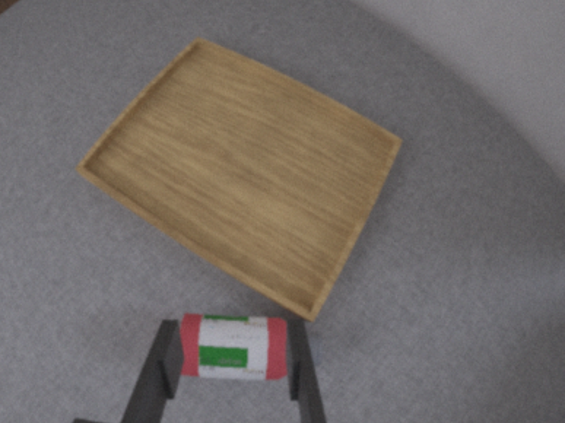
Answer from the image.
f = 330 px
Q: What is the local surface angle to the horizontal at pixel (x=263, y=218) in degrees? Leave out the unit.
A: 0
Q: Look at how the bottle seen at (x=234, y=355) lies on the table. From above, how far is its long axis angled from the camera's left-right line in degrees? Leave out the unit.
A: 1
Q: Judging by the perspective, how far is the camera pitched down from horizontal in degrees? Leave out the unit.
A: 70
